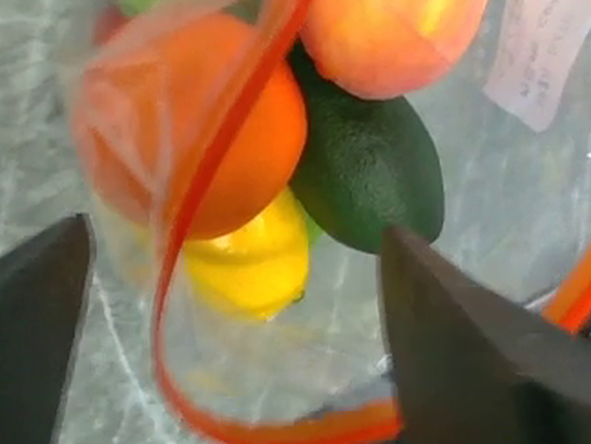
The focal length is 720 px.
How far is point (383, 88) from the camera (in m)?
0.23
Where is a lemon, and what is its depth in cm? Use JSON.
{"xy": [245, 265], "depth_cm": 28.1}
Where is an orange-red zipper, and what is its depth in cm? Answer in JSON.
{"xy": [320, 432], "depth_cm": 21.2}
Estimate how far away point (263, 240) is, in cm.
27.9
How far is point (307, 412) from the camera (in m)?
0.44
